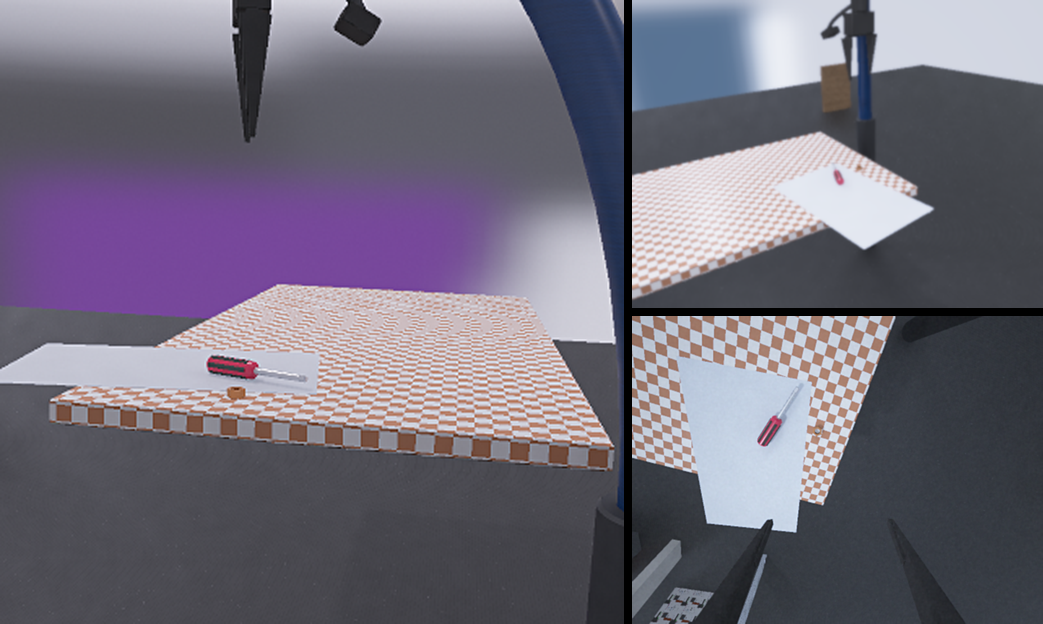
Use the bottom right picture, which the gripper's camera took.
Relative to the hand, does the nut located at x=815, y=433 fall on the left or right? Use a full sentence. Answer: In this image, the nut located at x=815, y=433 sits on the gripper's left.
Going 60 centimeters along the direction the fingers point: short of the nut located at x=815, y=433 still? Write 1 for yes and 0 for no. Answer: 0
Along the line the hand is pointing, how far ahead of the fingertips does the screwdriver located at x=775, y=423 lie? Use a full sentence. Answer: The axial distance from the jaws to the screwdriver located at x=775, y=423 is 27.7 centimeters.
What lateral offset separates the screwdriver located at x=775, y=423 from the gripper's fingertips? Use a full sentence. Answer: The lateral offset of the screwdriver located at x=775, y=423 from the gripper fingertips is 11.7 centimeters to the left.
